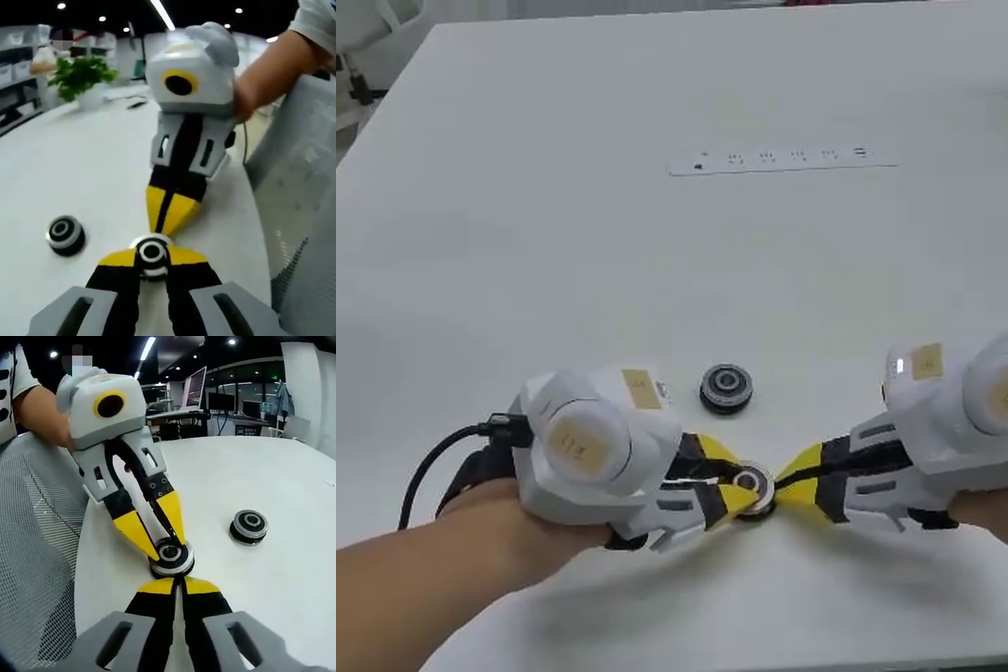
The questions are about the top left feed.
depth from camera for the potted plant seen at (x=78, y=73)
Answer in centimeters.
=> Roughly 57.3 centimeters.
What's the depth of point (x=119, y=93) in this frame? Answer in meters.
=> Roughly 1.114 meters.
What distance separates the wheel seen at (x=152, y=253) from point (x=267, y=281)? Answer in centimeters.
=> Roughly 11.4 centimeters.
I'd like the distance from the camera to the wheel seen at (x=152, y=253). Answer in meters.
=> Roughly 0.122 meters.
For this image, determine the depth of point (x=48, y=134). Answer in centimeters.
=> Roughly 46.1 centimeters.
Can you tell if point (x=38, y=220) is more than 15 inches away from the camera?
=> Nope.
